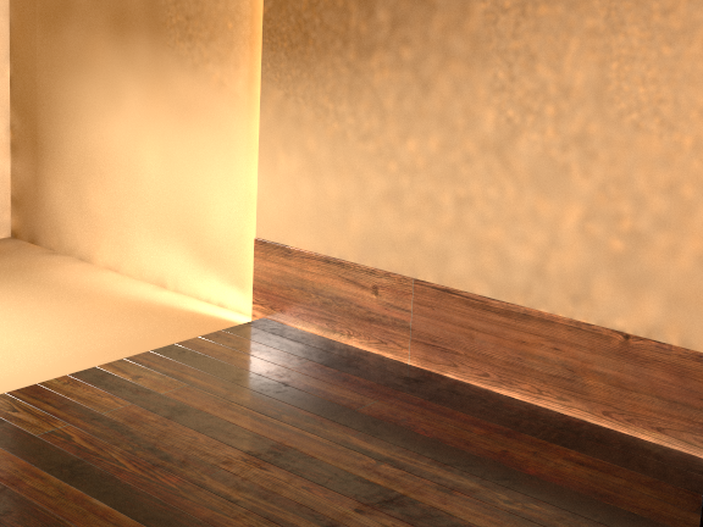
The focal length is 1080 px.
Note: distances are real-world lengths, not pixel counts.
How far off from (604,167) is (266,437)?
4.31 feet

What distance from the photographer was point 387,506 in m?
2.89

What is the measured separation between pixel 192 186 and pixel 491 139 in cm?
157

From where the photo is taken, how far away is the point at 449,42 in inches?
142

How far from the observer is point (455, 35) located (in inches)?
141

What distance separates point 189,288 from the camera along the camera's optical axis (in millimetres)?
4756

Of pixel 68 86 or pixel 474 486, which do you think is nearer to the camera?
pixel 474 486

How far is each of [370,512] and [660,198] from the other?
1.27m

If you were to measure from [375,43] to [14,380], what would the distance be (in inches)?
67.3

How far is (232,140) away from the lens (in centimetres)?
444

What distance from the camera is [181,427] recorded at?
3.31 m

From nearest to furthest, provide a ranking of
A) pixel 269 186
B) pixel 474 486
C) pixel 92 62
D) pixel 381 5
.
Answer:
pixel 474 486, pixel 381 5, pixel 269 186, pixel 92 62

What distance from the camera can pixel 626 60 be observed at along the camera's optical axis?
321 cm

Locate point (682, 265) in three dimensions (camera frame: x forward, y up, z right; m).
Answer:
(3.21, 0.00, 0.98)

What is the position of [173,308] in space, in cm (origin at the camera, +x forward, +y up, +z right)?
(460, -18, -75)

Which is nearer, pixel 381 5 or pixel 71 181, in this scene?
pixel 381 5

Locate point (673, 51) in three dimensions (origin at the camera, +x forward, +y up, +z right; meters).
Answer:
(3.11, 0.62, 0.94)

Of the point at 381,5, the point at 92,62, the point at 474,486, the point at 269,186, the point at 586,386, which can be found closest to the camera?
the point at 474,486

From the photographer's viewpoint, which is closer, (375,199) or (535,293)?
(535,293)

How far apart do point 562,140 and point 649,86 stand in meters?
0.34

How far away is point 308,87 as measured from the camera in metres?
4.05

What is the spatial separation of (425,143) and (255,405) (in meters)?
1.06

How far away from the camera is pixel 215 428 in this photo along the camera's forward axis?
332 centimetres
